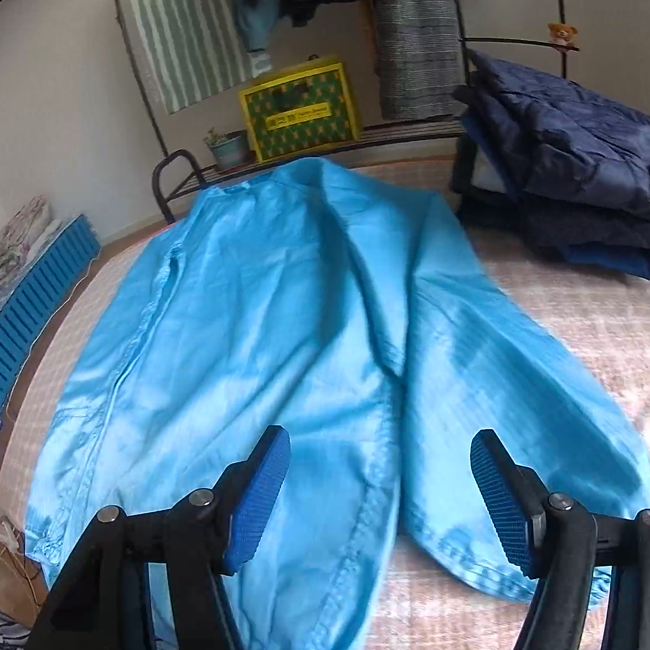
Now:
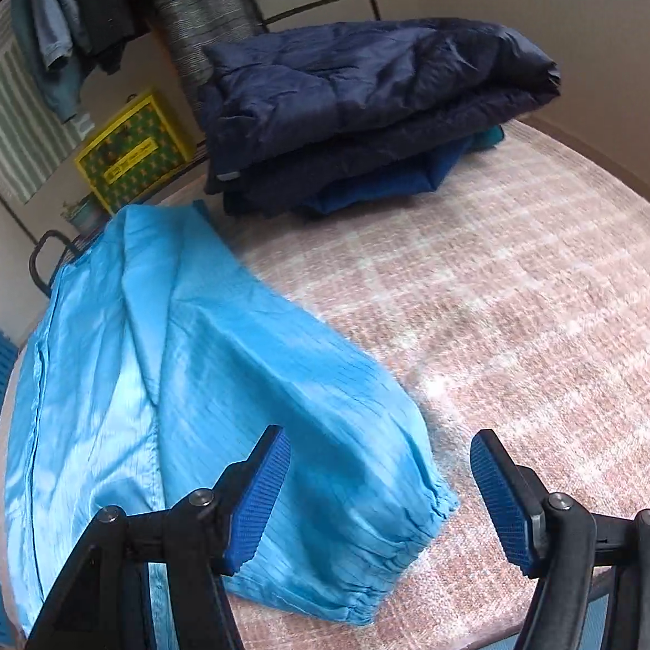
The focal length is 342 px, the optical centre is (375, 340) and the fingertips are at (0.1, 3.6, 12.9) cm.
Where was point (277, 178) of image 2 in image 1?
[563, 218]
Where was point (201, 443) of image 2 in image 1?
[464, 431]
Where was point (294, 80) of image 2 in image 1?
[595, 141]
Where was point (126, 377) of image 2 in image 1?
[355, 333]
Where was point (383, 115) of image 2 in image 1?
out of view
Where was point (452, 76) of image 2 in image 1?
out of view
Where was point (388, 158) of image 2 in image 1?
[640, 244]
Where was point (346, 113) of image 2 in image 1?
[638, 199]
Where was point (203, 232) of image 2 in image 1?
[447, 223]
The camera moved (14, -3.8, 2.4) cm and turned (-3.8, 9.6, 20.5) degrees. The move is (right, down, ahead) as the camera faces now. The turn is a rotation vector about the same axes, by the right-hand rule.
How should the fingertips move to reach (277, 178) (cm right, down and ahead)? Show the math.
In image 1: (563, 218)
Lens distortion: too large to triangulate
Estimated depth: about 22.4 cm
Right of the camera: about -7.2 cm
Down from the camera: about -12.0 cm
From the fingertips = (right, down, depth) - fingertips = (-7.2, -12.0, 22.4) - (0.1, 3.6, 12.9) = (-7.3, -15.6, 9.5) cm
Between the fingers? no
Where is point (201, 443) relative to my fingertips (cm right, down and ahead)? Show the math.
In image 1: (464, 431)
Lens distortion: too large to triangulate
Estimated depth: about 18.2 cm
Right of the camera: about -10.6 cm
Down from the camera: about 6.2 cm
From the fingertips = (right, down, depth) - fingertips = (-10.6, 6.2, 18.2) - (0.1, 3.6, 12.9) = (-10.7, 2.6, 5.3) cm
Between the fingers? no
